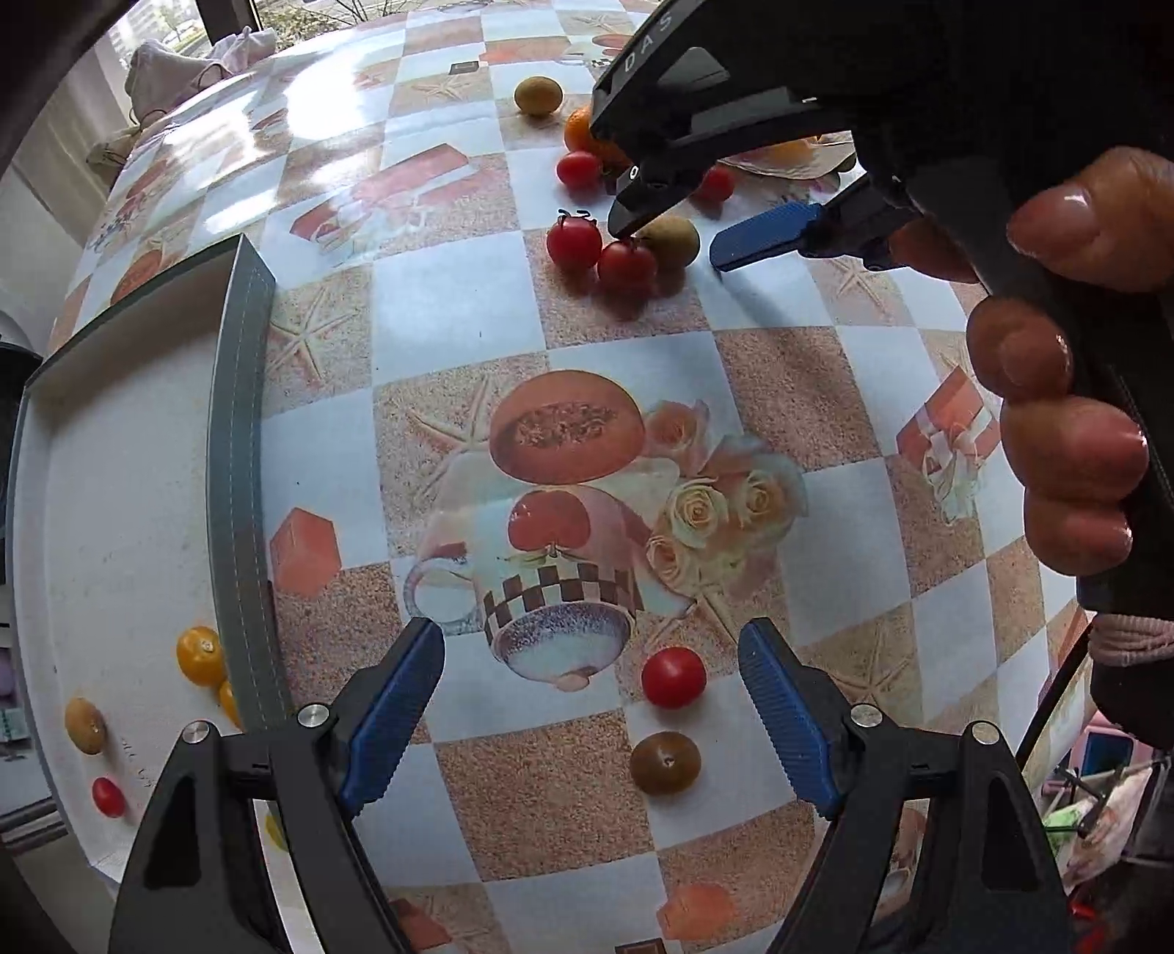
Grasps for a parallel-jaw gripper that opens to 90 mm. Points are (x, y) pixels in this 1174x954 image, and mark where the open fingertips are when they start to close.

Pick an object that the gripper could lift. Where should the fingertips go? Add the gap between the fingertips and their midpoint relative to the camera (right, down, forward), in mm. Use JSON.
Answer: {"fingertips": [[600, 788], [713, 715]], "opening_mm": 45, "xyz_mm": [22, 84, 132]}

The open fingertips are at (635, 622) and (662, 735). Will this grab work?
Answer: No

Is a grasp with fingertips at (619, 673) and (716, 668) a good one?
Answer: Yes

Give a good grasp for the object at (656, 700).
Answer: [[599, 674], [732, 673]]

